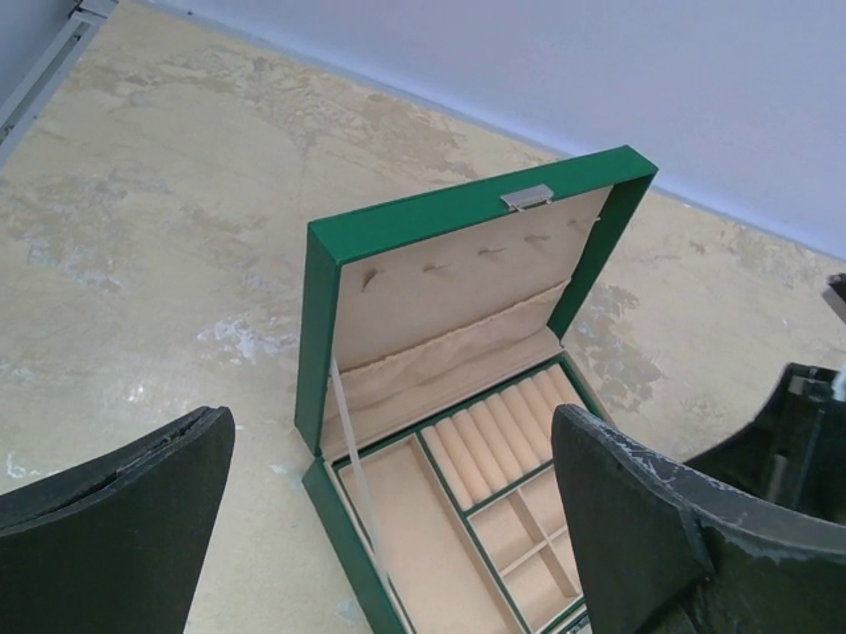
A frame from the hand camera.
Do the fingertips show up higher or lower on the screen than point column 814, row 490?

In the photo, the fingertips appear higher than point column 814, row 490.

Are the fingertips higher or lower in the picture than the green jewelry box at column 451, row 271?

In the picture, the fingertips appear lower than the green jewelry box at column 451, row 271.

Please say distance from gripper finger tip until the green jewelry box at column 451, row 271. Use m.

The Euclidean distance from the gripper fingertips to the green jewelry box is 0.194 m.

